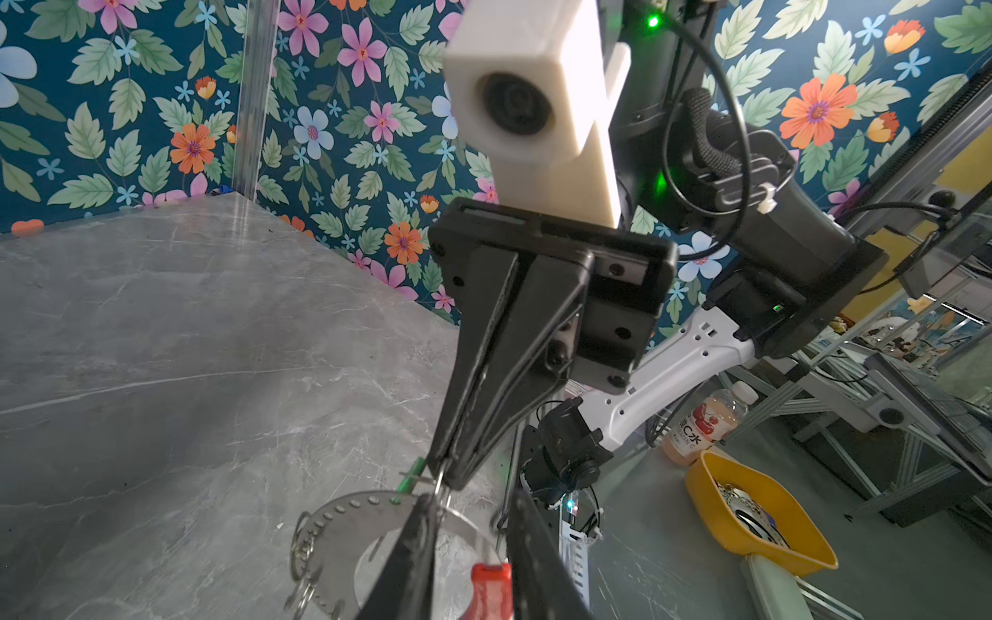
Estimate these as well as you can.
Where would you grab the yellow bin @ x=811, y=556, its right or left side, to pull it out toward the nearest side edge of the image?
Right.

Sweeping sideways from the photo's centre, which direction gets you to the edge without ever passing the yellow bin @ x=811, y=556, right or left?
Left.

